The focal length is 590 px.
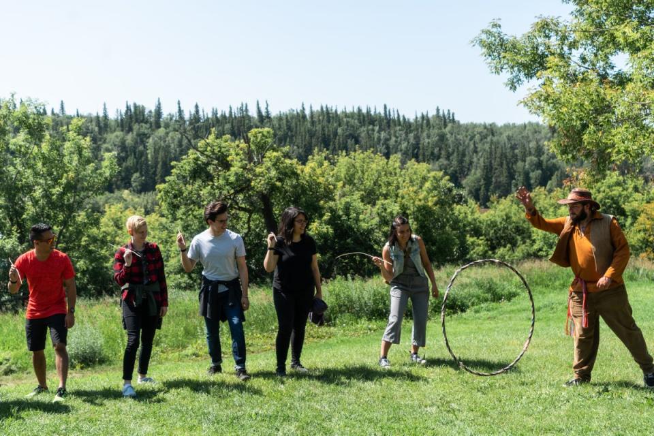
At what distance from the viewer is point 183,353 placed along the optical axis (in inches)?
515

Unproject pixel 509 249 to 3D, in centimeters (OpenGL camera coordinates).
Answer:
(2210, -384, -7188)

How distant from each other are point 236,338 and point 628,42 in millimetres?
12414

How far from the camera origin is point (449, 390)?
686 cm

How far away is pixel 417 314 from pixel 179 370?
4298 millimetres

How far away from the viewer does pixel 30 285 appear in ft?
22.6

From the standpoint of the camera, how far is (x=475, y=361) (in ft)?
28.7

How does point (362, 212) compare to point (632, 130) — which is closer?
point (632, 130)

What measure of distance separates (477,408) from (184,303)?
11835 millimetres

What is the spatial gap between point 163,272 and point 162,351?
6423mm

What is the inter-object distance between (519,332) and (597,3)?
9.65 metres

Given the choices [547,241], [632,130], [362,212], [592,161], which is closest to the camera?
[632,130]

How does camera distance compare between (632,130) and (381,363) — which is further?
(632,130)

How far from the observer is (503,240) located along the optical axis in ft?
248

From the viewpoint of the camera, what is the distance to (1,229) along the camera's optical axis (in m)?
35.6

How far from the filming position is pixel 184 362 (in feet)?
40.9

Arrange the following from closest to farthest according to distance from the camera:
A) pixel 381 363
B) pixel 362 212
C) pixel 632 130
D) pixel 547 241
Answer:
pixel 381 363 → pixel 632 130 → pixel 362 212 → pixel 547 241

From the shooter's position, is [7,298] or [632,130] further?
[7,298]

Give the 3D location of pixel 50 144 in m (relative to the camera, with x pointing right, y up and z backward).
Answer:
(-17.35, 4.59, -37.12)

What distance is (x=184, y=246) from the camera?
716 centimetres

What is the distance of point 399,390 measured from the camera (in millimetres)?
6898

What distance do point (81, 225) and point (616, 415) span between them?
124 feet

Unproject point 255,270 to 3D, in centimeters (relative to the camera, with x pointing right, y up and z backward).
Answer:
(-415, -308, -3456)
